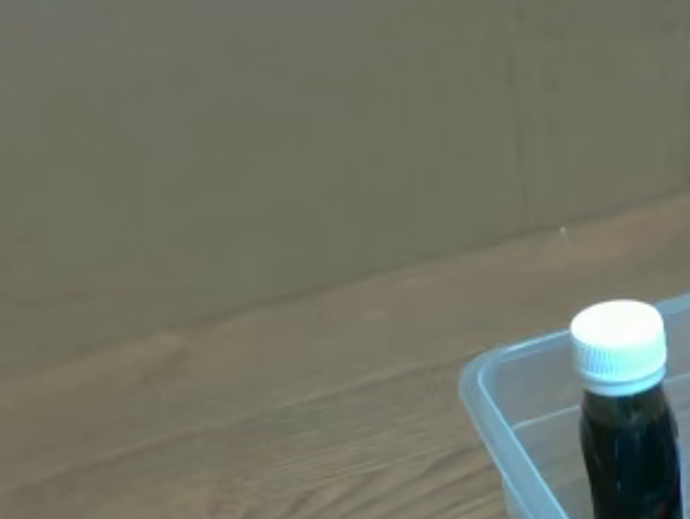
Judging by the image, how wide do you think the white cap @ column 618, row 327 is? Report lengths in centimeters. approx. 2.8 centimeters
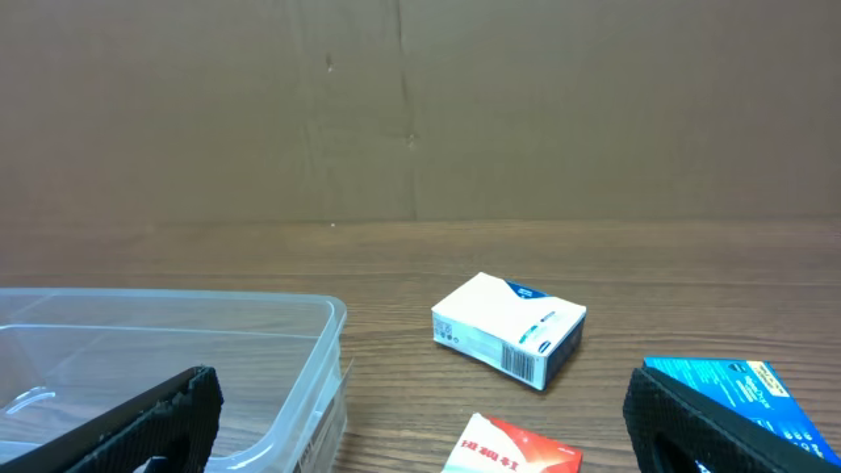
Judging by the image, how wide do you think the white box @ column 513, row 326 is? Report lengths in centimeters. approx. 11.2 centimeters
